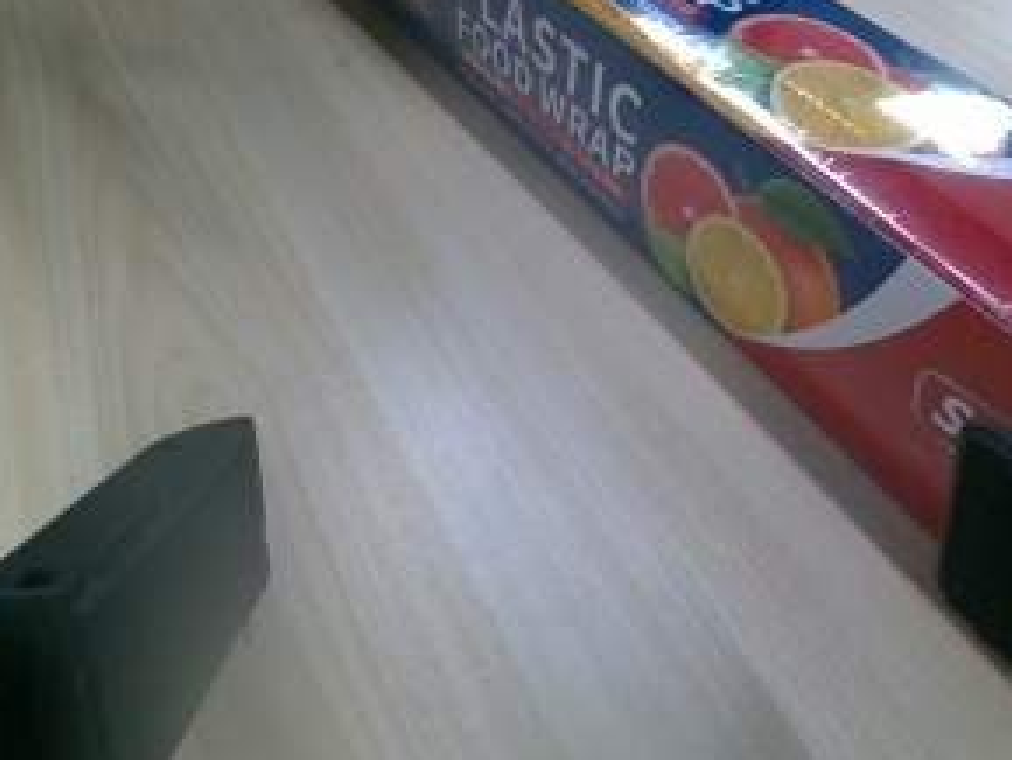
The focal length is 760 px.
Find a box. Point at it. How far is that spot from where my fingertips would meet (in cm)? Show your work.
Where the fingertips would meet: at (591, 446), depth ≈ 11.2 cm
Box: at (950, 274), depth ≈ 12.5 cm
Ahead = object depth − fingertip depth = 12.5 − 11.2 = 1.3 cm
Right of the fingertips ≈ 6.1 cm
Down from the fingertips ≈ -2.8 cm
Total distance = √(ahead² + right² + down²) = √(1.3² + 6.1² + (-2.8)²) = 6.8 cm
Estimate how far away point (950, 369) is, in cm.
13.2
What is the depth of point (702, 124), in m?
0.158
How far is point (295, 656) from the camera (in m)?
0.139
